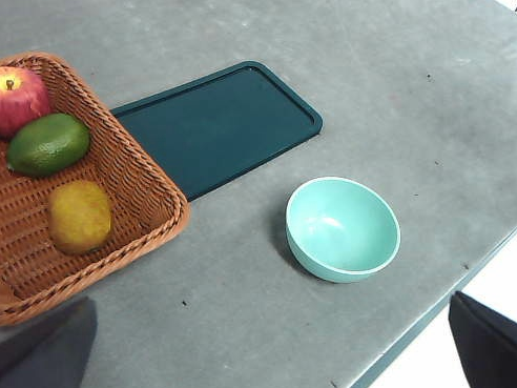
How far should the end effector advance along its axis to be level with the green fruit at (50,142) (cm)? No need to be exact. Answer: 36 cm.
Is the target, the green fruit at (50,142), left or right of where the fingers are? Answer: Left.
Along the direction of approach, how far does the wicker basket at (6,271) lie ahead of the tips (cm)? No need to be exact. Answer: 28 cm.
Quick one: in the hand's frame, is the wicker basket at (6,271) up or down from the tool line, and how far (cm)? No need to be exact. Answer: Down: 15 cm.
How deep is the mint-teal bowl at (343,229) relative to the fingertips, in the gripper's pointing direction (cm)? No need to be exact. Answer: 38 cm.
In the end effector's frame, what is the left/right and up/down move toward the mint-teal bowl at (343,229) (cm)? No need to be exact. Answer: Right: 7 cm, then down: 15 cm.
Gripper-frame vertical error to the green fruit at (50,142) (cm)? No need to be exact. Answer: Down: 5 cm.
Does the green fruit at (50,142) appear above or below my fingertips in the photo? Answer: Above.
